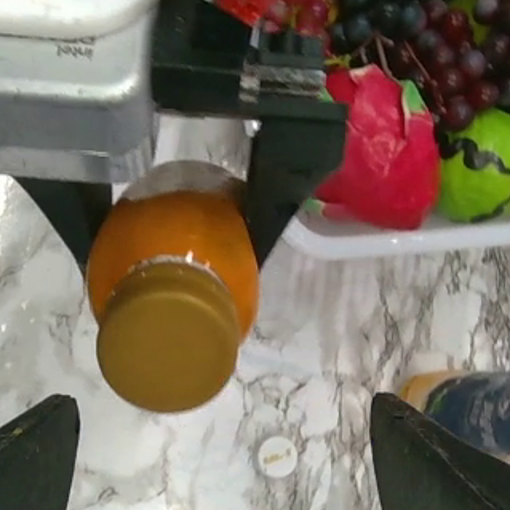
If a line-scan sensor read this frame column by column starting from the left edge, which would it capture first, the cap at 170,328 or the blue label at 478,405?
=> the cap
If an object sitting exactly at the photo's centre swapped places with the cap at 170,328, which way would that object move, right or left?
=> left
